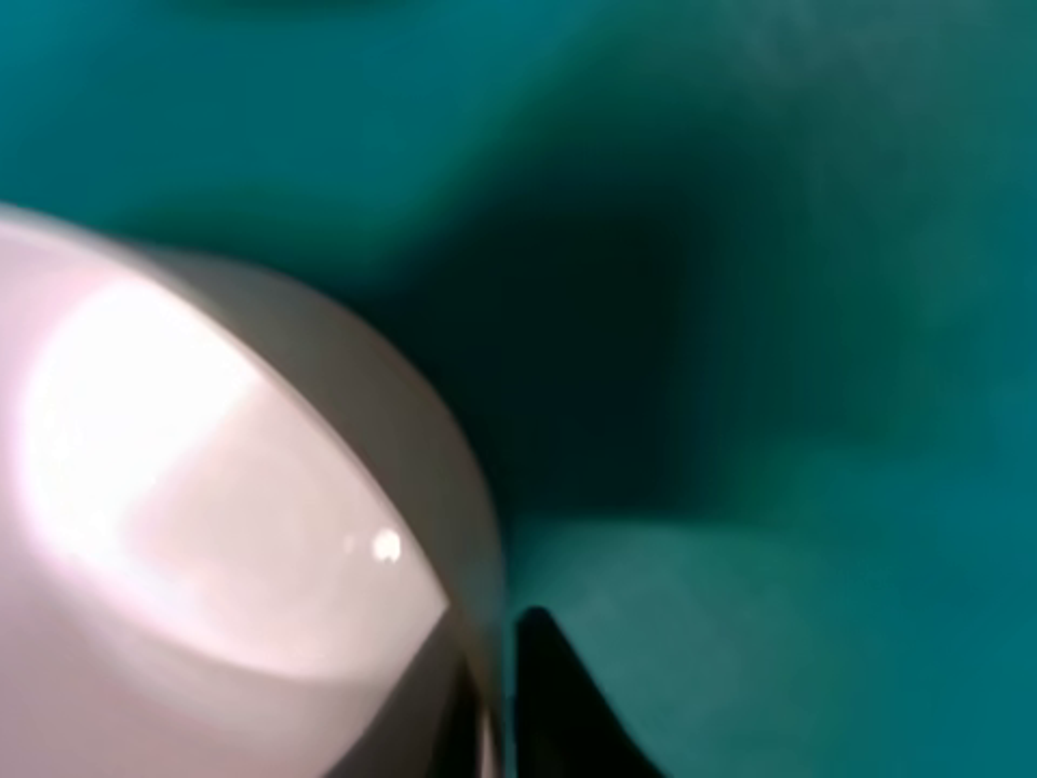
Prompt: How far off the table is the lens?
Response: About 10.6 cm

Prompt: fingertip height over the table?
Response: About 2.7 cm

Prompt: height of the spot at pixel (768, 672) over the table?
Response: About 0.0 cm

